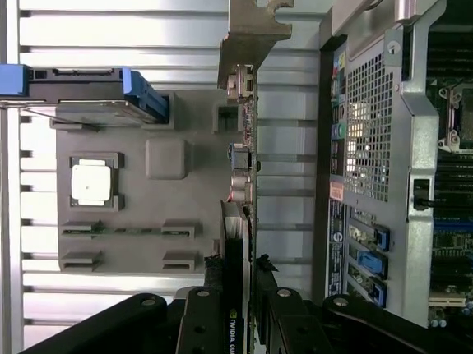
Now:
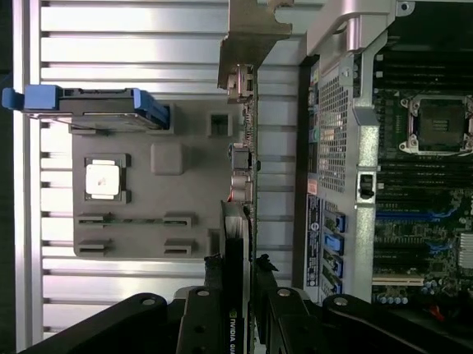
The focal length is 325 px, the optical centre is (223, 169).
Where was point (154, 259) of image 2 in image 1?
[151, 275]
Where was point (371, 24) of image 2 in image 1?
out of view
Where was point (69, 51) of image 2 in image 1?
[53, 33]
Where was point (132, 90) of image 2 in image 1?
[120, 71]
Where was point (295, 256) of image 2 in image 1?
[315, 271]
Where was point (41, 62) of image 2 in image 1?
[20, 46]
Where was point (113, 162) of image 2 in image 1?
[103, 162]
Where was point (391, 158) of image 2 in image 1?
hidden
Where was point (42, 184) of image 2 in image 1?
[22, 187]
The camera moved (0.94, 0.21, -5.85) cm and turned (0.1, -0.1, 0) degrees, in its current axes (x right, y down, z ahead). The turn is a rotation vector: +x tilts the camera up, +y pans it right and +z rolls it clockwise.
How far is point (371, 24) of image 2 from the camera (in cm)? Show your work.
Same point in image 1: out of view, so can't triangulate
Depth ≈ 25.8 cm
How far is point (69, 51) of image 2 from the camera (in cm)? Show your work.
Same point in image 1: (53, 33)
Lens distortion: small
Corrected for the turn = (53, 33) rotated by (-0.1, 0.1, 0) degrees = (54, 34)
Shift in y = 34 - 51 = -17 px
Pixels from centre = 34 - 169 = -135 px
Depth = (focal length × move down - pixels from centre × move ahead) / shift = (325 × 0.21 - (-135) × (-5.85)) / (-17) = (68.25 - 789.75) / (-17) = -721.5 / (-17) = 42.4 cm
